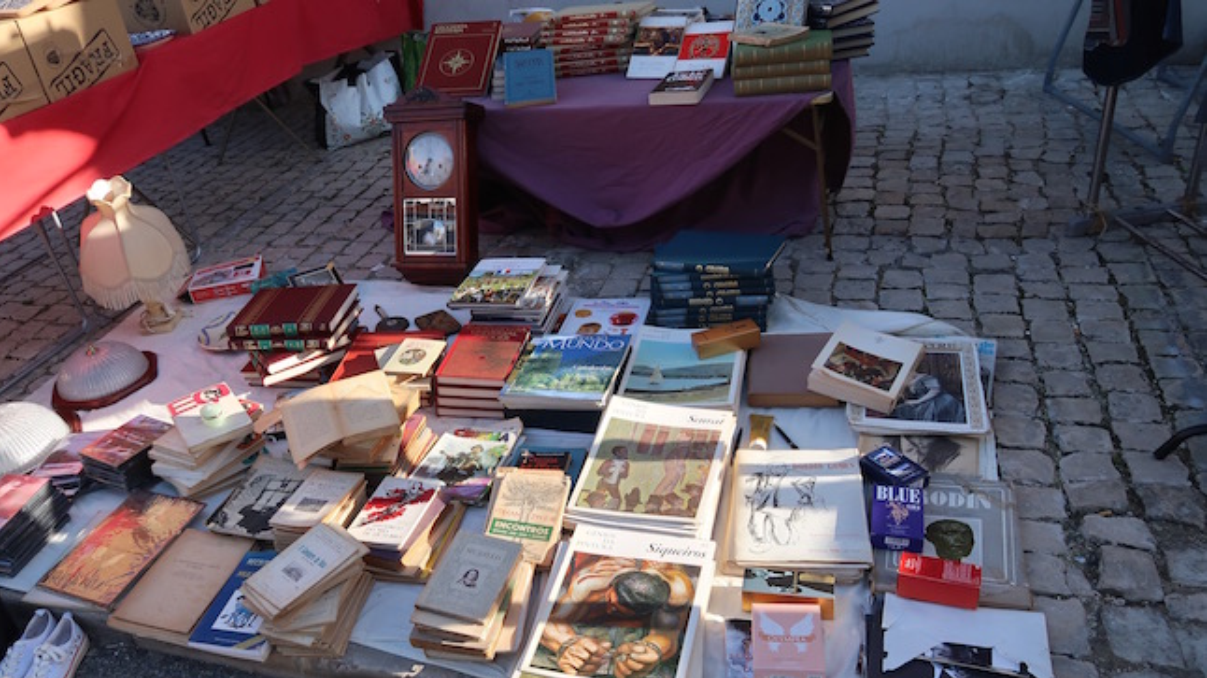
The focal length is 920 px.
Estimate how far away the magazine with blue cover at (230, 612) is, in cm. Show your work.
Endpoints: (251, 550), (252, 661)
True size ~ 35.2 cm
Size in the image = sqrt((252 - 251)**2 + (661 - 550)**2) = 111 px
Distance = focal length * true size / size in the image = 920 * 35.2 / 111 = 291.7 cm
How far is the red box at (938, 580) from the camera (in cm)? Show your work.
Endpoints: (897, 574), (981, 588)
True size ~ 24.0 cm
Size in the image = sqrt((981 - 897)**2 + (588 - 574)**2) = 85 px
Distance = focal length * true size / size in the image = 920 * 24.0 / 85 = 259.8 cm
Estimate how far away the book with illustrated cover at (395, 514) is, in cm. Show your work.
Endpoints: (424, 479), (370, 549)
True size ~ 29.5 cm
Size in the image = sqrt((424 - 370)**2 + (549 - 479)**2) = 88 px
Distance = focal length * true size / size in the image = 920 * 29.5 / 88 = 308.4 cm
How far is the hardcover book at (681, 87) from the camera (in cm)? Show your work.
Endpoints: (650, 91), (710, 87)
True size ~ 29.2 cm
Size in the image = sqrt((710 - 650)**2 + (91 - 87)**2) = 60 px
Distance = focal length * true size / size in the image = 920 * 29.2 / 60 = 447.7 cm
